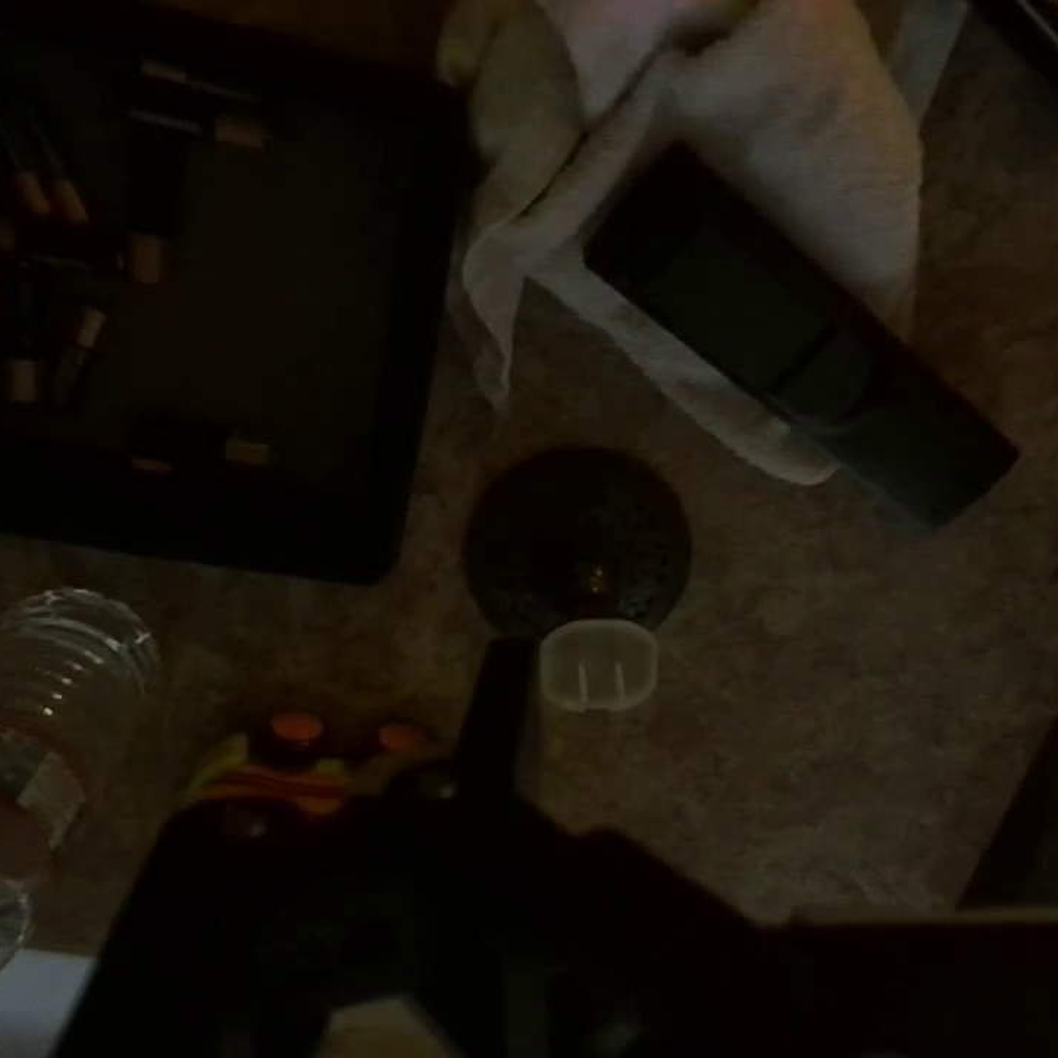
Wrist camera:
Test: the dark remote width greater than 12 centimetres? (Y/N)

N.

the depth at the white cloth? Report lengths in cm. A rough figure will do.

Roughly 32 centimetres.

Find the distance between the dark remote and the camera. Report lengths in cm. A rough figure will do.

Roughly 38 centimetres.

